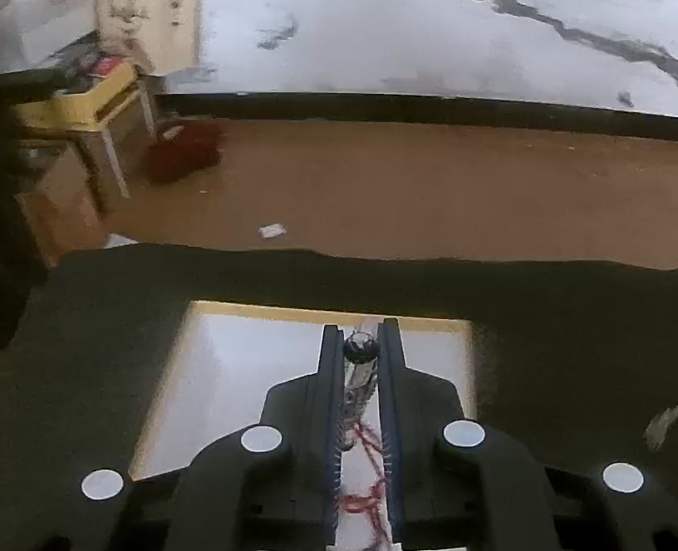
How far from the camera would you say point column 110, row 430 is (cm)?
47.1 cm
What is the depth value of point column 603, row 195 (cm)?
142.2 cm
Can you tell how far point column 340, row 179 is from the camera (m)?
1.500 m
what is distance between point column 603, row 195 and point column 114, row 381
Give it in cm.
144.5 cm
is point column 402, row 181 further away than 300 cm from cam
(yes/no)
no
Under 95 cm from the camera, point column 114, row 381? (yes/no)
yes
